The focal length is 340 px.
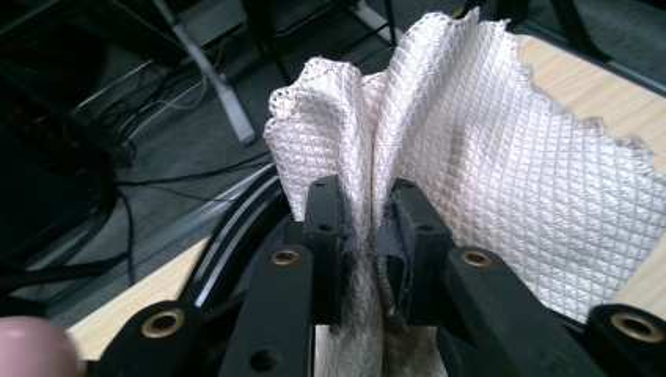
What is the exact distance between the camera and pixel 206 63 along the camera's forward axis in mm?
1444

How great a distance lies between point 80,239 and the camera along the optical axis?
4.459ft

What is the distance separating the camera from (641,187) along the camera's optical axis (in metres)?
0.10

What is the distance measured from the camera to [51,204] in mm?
1262

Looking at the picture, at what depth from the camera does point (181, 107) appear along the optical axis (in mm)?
1664

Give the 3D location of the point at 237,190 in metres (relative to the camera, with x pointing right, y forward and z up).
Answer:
(-0.357, 1.286, -0.008)

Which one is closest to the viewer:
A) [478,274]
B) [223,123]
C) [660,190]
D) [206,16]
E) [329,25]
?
[478,274]

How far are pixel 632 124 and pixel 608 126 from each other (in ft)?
0.06

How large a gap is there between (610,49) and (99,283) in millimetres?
1957

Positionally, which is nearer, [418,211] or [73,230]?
[418,211]

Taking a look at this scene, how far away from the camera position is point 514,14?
1.23 m

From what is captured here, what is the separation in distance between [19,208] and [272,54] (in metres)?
1.05

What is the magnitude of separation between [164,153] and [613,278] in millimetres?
1654

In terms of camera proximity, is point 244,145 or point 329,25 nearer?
point 244,145

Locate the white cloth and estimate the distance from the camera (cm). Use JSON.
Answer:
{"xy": [473, 157], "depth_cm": 12.1}

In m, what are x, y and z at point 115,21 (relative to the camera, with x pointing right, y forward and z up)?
(-0.971, 1.511, 0.750)

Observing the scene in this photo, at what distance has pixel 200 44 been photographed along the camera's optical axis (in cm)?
141.9

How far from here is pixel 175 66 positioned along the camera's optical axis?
1.81 metres
